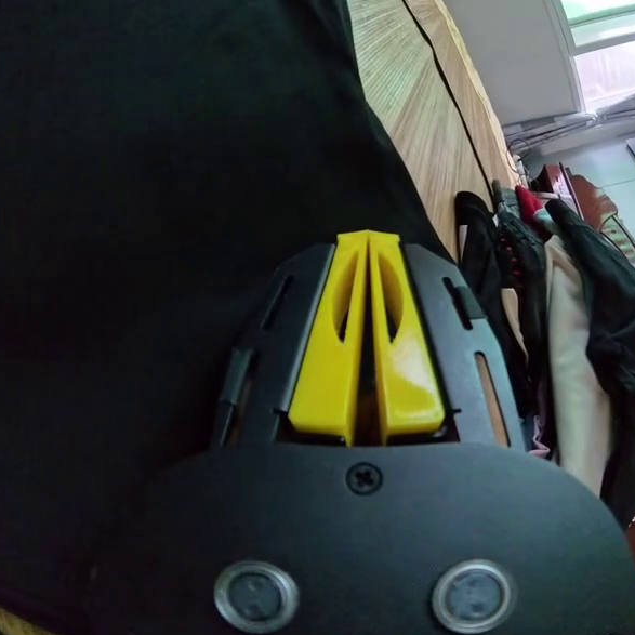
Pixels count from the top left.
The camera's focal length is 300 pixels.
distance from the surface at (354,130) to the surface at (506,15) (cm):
232.6
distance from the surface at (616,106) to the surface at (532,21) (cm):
110.5
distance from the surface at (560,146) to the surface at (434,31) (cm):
241.5
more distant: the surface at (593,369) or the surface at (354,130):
surface at (593,369)
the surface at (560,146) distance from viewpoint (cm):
178.2
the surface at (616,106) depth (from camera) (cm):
123.3
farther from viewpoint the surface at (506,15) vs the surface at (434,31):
surface at (506,15)
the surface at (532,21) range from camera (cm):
99.7
